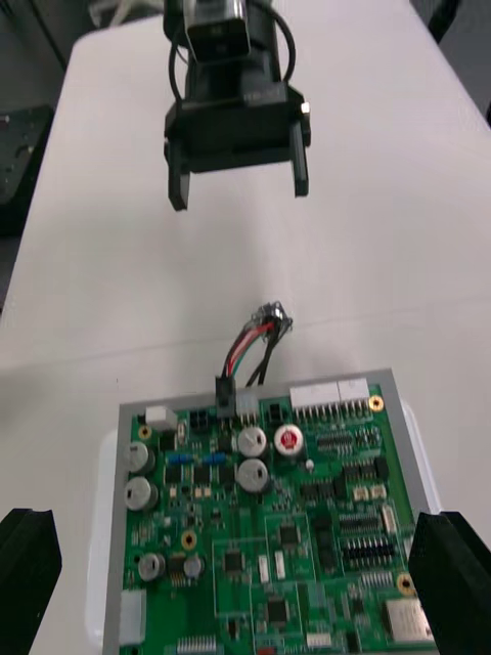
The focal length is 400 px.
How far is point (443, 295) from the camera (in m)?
0.453
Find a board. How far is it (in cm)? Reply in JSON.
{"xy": [329, 533], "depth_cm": 22.9}
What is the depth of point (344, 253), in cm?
50.9
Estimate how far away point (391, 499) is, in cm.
23.0
